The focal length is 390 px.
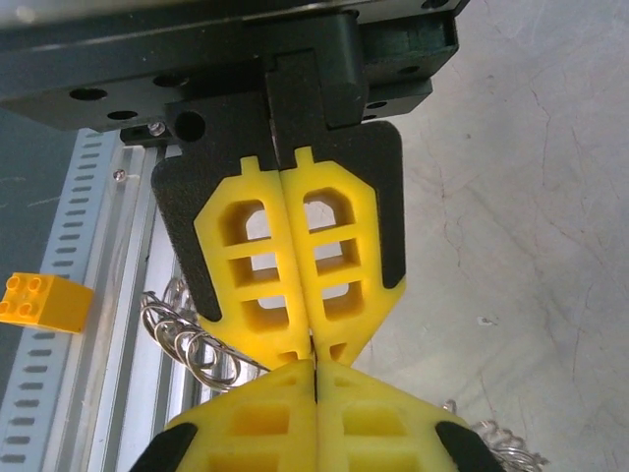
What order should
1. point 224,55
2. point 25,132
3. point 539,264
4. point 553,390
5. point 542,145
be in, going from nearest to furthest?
point 224,55, point 553,390, point 539,264, point 542,145, point 25,132

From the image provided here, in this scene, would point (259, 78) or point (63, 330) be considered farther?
point (63, 330)

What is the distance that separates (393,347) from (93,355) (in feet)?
0.664

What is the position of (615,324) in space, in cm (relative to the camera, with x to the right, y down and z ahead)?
(17.9, 5.1, 22.4)

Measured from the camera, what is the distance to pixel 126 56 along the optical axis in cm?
7.0

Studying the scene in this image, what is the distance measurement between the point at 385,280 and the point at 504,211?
0.202m

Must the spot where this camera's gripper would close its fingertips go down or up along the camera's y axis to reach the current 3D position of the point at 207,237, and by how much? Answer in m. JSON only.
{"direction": "up", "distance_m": 0.035}

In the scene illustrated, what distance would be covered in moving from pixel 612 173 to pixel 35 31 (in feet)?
1.042

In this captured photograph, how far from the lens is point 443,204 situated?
0.269 meters

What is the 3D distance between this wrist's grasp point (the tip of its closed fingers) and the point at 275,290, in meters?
0.024

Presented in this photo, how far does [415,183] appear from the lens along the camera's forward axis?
0.278 m

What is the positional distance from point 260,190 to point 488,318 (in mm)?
204

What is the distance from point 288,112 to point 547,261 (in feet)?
0.756

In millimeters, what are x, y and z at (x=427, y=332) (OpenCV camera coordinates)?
(72, 59, 238)

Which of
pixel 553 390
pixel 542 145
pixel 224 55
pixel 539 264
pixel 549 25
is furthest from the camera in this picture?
pixel 549 25

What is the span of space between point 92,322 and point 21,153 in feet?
0.609

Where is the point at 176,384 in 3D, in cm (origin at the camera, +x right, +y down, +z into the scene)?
(-8.6, 9.5, 24.8)

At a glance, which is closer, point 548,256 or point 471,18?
point 548,256

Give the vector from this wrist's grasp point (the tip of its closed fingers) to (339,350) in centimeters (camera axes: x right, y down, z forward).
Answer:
(0.6, -0.5, 0.8)

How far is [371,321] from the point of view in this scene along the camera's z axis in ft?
0.322

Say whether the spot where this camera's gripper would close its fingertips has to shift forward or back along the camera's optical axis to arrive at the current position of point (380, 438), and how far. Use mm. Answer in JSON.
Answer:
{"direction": "back", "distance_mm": 33}

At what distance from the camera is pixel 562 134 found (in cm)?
27.5

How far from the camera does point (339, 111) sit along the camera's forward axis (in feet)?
0.262

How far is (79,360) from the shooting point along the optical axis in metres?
0.264

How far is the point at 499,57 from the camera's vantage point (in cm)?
30.9

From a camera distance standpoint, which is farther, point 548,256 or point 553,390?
point 548,256

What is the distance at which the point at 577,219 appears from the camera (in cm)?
25.0
